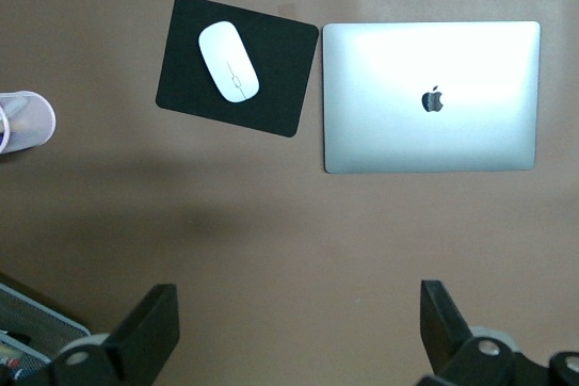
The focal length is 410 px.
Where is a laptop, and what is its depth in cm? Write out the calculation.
Pixel: (424, 97)
Opposite edges: (323, 98), (536, 96)
Span in pixels = sqrt((536 - 323)^2 + (98 - 96)^2) = 213 px
Physical span: about 30.2 cm
Distance = focal length * physical span / span in pixels = 410 * 30.2 / 213 = 58.1 cm
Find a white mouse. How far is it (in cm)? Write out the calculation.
Pixel: (228, 63)
Opposite edges: (212, 24), (244, 100)
Span in pixels = sqrt((244 - 212)^2 + (100 - 24)^2) = 82 px
Physical span: about 11.2 cm
Distance = focal length * physical span / span in pixels = 410 * 11.2 / 82 = 56.0 cm
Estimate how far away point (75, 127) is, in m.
0.601
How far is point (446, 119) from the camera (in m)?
0.588
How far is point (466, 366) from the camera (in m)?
0.097
